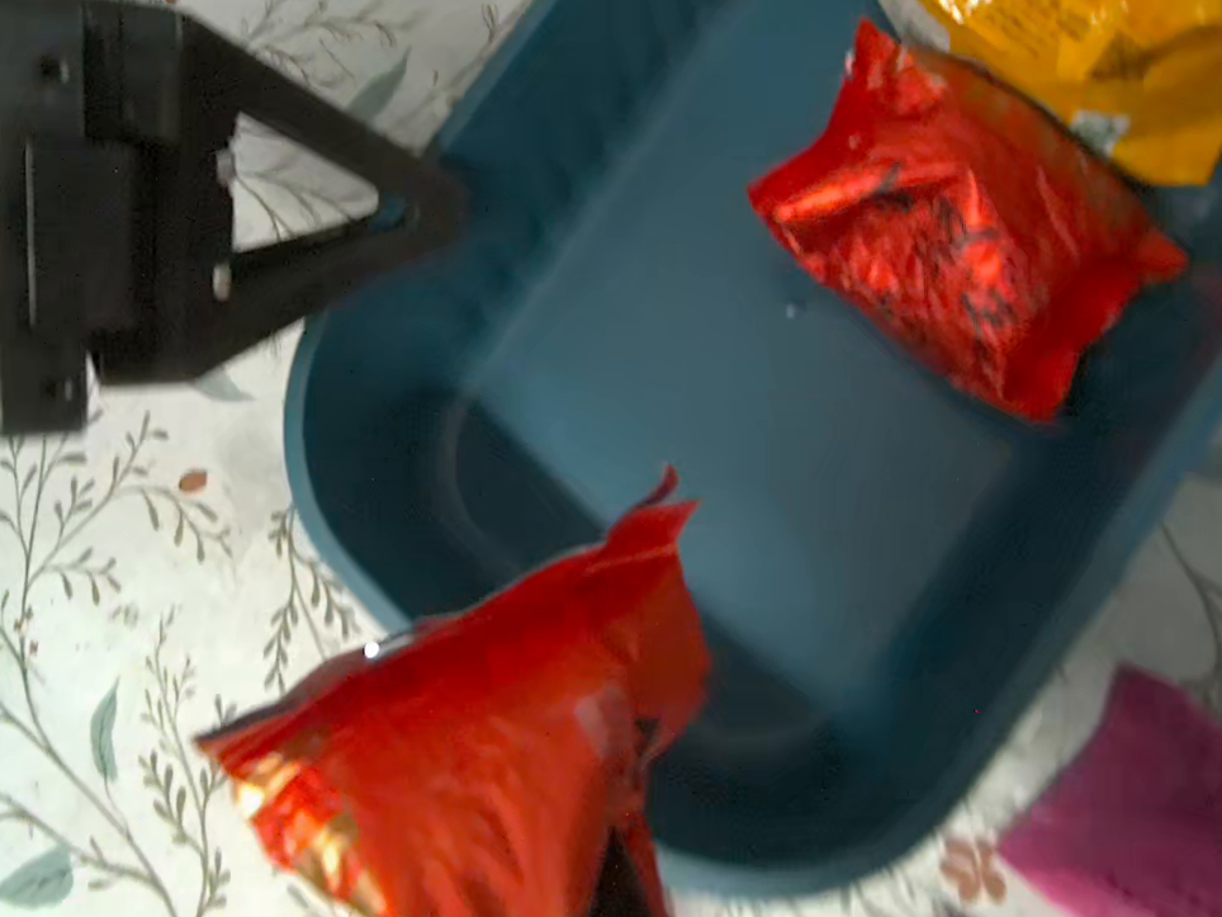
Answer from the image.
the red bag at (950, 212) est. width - 0.08 m
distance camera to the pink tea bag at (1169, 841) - 0.17 m
